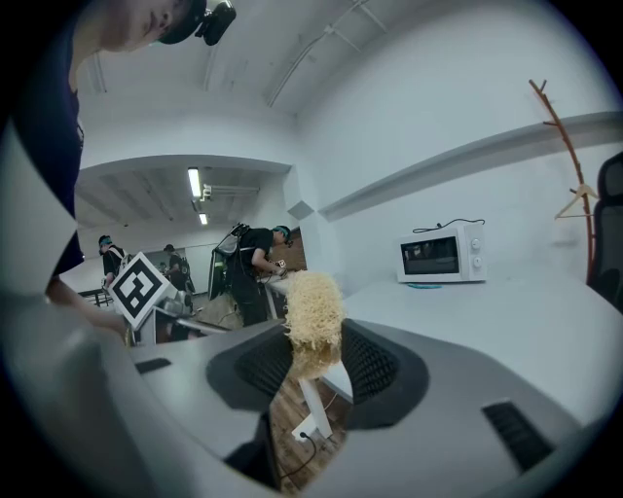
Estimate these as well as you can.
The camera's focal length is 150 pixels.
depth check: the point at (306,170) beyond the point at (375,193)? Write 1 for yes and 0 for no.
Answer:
1
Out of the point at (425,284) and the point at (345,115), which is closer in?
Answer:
the point at (425,284)
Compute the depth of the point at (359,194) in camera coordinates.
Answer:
1.35 metres
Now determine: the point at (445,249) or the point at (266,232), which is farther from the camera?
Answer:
the point at (266,232)
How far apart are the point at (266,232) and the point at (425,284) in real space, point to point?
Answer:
1.30 metres
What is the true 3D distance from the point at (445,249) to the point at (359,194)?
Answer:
0.99 metres
